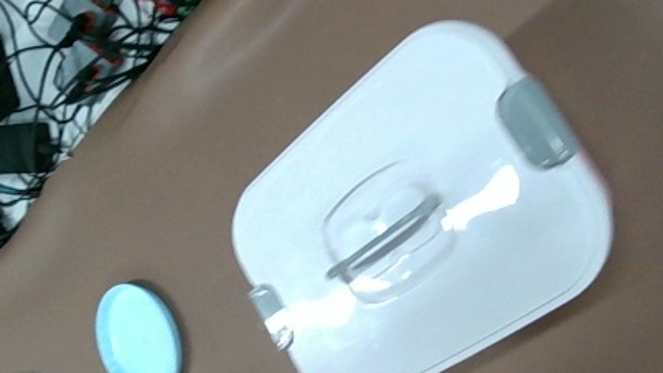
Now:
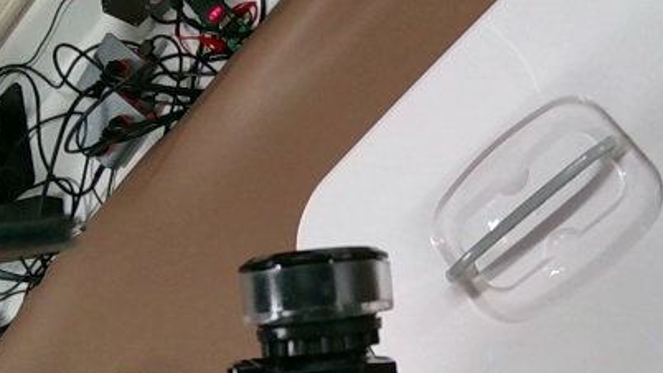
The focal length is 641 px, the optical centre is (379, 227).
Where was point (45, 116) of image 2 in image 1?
[21, 45]
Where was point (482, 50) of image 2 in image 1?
[352, 114]
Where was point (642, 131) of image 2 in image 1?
[447, 195]
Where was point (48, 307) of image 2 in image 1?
[49, 218]
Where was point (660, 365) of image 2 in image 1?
[449, 340]
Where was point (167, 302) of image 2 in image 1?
[147, 224]
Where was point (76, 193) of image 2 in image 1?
[60, 121]
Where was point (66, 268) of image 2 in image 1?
[60, 187]
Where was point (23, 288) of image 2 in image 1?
[25, 198]
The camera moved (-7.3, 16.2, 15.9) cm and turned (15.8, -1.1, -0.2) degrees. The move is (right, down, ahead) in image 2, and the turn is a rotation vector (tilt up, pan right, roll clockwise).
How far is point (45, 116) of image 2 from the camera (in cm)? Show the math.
Same point in image 1: (21, 45)
Lens distortion: small
With the camera's turn undone = (21, 45) rotated by (-15.8, 1.1, 0.2) degrees = (51, 226)
Shift in y = 226 − 116 = 110 px
Pixels from centre = 226 − 227 = -1 px
Depth = (focal length × move down − pixels from centre × move ahead) ÷ shift = (641 × 16.2 − (-1) × 15.9) ÷ 110 = (10384.2 − (-15.9)) ÷ 110 = 10400.1 ÷ 110 = 94.5 cm
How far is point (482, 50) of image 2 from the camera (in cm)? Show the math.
Same point in image 1: (352, 114)
Lens distortion: small
With the camera's turn undone = (352, 114) rotated by (-15.8, 1.1, 0.2) degrees = (365, 292)
Shift in y = 292 − 50 = 242 px
Pixels from centre = 292 − 227 = 65 px
Depth = (focal length × move down − pixels from centre × move ahead) ÷ shift = (641 × 16.2 − 65 × 15.9) ÷ 242 = (10384.2 − 1033.5) ÷ 242 = 9350.7 ÷ 242 = 38.6 cm
